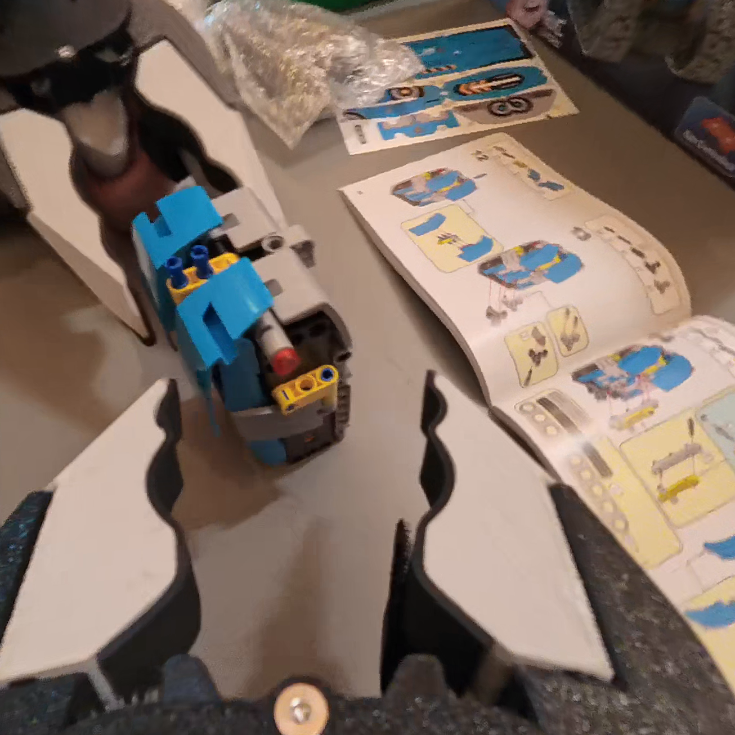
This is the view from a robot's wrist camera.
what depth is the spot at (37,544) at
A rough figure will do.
3 in
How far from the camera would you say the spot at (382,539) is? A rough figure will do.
8 in
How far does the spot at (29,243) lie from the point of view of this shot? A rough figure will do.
11 in
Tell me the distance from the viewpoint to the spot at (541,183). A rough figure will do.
13 in
